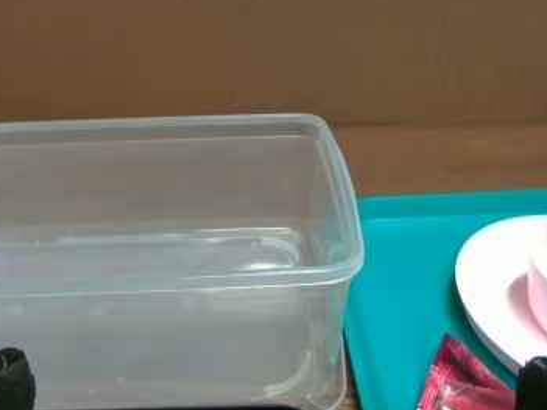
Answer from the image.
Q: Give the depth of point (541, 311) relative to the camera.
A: 30.0 centimetres.
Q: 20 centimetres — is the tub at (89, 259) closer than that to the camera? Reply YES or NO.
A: NO.
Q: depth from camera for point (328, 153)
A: 31.2 centimetres.
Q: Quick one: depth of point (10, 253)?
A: 40.2 centimetres.
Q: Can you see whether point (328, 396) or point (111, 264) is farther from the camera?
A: Point (111, 264).
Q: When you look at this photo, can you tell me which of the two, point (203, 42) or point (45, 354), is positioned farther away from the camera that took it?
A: Point (203, 42).
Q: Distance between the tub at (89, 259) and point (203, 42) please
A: 29.3 centimetres.
